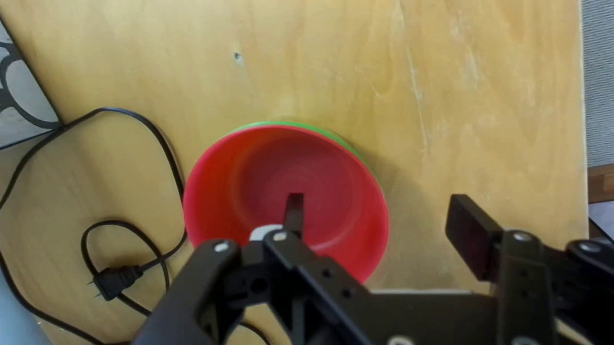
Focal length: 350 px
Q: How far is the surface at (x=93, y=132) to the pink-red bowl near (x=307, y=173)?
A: approximately 16.1 cm
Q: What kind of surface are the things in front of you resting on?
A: A light wooden tabletop
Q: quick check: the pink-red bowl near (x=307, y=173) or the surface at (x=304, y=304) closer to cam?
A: the surface at (x=304, y=304)
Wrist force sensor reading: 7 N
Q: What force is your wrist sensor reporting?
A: My wrist force sensor reads 7 N.
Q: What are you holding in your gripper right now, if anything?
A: Nothing that can be seen
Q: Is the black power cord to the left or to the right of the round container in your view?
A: Left
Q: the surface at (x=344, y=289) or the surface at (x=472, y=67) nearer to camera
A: the surface at (x=344, y=289)
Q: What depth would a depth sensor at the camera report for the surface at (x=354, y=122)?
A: approximately 22.9 cm
